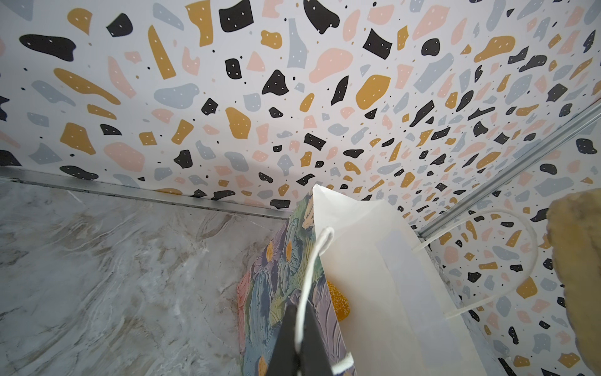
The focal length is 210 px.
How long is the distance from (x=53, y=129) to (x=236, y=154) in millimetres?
268

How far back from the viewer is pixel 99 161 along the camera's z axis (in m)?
0.371

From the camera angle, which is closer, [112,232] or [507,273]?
[112,232]

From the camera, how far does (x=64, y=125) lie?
0.317 meters

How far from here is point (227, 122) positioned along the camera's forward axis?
374 millimetres

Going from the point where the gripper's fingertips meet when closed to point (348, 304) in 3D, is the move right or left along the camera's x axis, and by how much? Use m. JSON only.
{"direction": "right", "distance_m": 0.074}

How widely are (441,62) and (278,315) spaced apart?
18.76 inches

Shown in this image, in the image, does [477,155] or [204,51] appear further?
[477,155]

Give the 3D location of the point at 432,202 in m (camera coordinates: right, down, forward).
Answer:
(0.483, 0.017, 0.748)

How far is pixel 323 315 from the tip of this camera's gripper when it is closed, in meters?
0.056

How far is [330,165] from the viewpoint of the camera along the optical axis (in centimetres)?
51.1

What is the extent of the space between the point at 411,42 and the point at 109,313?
59.2cm

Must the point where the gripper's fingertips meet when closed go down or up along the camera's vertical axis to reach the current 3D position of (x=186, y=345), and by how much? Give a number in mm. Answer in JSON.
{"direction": "down", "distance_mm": 147}

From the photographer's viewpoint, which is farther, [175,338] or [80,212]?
[80,212]

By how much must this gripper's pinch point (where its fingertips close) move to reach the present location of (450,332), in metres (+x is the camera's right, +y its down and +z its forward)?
(0.142, 0.064, 0.098)

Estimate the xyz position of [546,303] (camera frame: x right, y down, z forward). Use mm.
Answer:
(703, 276, 591)

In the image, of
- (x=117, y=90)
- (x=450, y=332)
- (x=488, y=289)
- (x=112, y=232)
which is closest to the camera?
(x=450, y=332)

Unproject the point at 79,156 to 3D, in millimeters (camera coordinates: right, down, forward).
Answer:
(-369, -66, 356)

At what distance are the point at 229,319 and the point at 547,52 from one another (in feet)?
2.504

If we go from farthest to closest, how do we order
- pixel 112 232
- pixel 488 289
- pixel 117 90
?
1. pixel 488 289
2. pixel 112 232
3. pixel 117 90

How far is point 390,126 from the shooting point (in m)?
0.465

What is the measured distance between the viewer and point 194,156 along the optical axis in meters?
0.407

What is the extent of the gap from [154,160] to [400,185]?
629 mm

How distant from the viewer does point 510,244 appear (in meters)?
0.667

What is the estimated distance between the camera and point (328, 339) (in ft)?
0.446

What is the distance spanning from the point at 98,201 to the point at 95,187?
3.6cm

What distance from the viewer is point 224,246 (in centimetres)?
42.2
